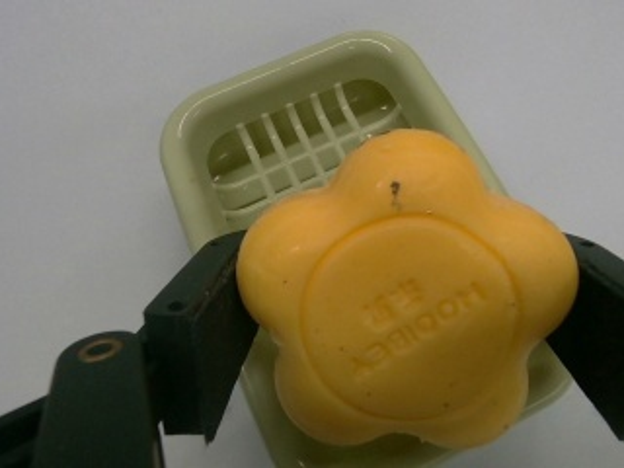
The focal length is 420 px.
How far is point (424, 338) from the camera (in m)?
0.07
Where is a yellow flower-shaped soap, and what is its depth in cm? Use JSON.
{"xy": [406, 273], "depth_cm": 6.6}
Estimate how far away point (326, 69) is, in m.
0.14
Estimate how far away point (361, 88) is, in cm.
14.4
